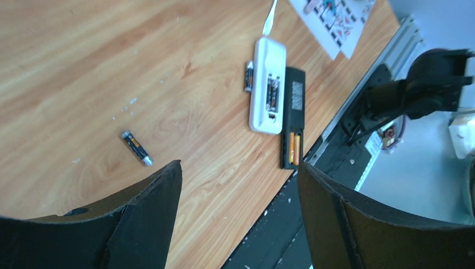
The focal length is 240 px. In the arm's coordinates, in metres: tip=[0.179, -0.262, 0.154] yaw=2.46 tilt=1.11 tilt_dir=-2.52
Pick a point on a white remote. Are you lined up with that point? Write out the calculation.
White remote: at (266, 112)
Going straight down, the gripper lands at: (178, 168)
Error right in the picture ≈ 0.105 m
Error up in the picture ≈ 0.075 m
Picture right, in the arm's axes = (cos(yaw), sin(yaw)) = (cos(2.46), sin(2.46)) = (-0.777, 0.630)
Picture up, in the arm's axes = (-sin(yaw), cos(yaw)) = (-0.630, -0.777)
Move = error right × picture right + error up × picture up = 0.105 × (-0.777, 0.630) + 0.075 × (-0.630, -0.777) = (-0.129, 0.008) m
New position = tip + move = (0.179, -0.262) + (-0.129, 0.008) = (0.050, -0.254) m
Distance to move = √((-0.129)² + 0.008²) = 0.129 m
Lined up (within 0.02 m)? 0.129 ≥ 0.02, so no
